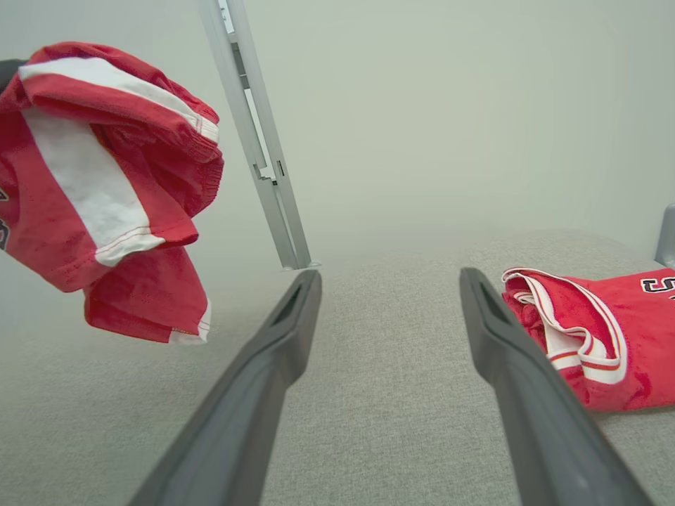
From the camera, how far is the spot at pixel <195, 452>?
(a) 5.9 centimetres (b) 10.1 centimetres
a
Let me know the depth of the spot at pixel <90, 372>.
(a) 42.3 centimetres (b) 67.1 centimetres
a
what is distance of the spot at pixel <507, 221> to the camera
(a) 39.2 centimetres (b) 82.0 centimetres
b
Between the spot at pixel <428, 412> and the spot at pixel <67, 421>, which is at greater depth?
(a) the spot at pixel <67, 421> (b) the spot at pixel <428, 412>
a
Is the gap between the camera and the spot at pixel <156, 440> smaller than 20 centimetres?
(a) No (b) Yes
a
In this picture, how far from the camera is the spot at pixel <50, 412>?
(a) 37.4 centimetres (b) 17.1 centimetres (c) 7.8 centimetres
a
